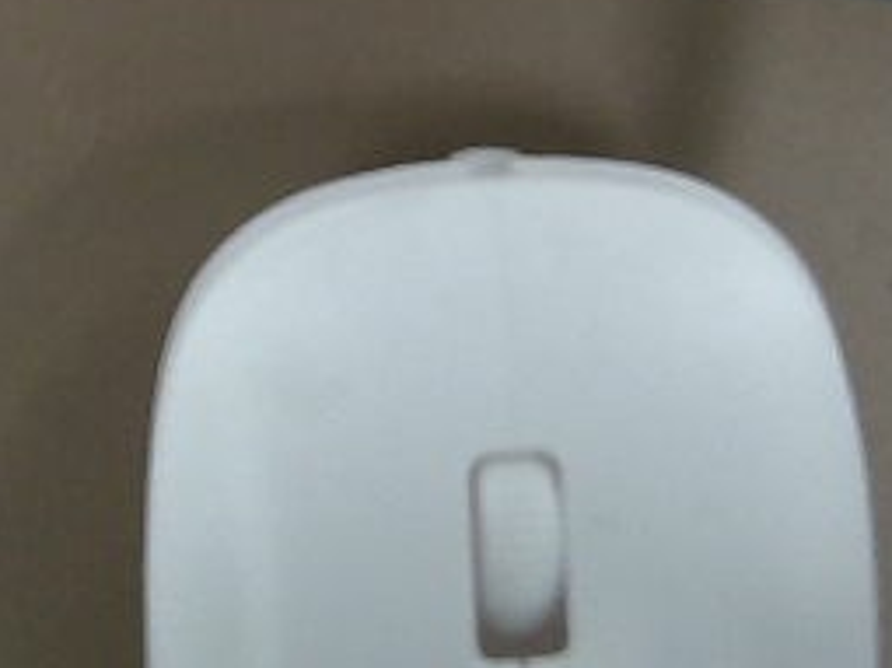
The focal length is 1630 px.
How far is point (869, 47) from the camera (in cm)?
13.7
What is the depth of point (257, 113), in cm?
13.6
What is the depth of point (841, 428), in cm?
12.9
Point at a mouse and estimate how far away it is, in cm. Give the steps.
Location: (519, 599)
Endpoints: (148, 636), (876, 636)
Size in pixels = 876 - 148 = 728 px
True size ~ 5.8 cm
Distance = focal length * true size / size in pixels = 1630 * 5.8 / 728 = 13.0 cm
